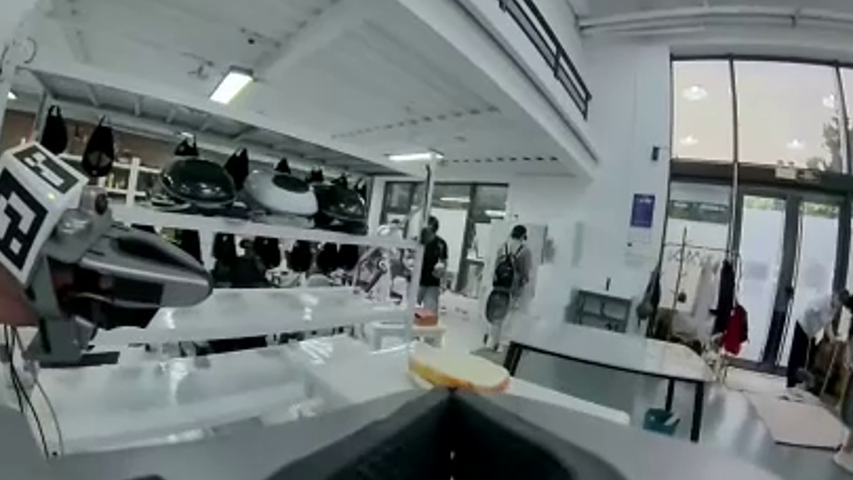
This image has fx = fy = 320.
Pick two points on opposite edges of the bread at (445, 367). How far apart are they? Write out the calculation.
Actual size ≈ 14.9 cm
Edge pixels: (410, 362), (508, 377)
Size in pixels = √((508 − 410)² + (377 − 362)²) = 99 px
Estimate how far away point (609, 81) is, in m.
4.29
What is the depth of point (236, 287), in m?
1.73
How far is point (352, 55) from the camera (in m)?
2.37
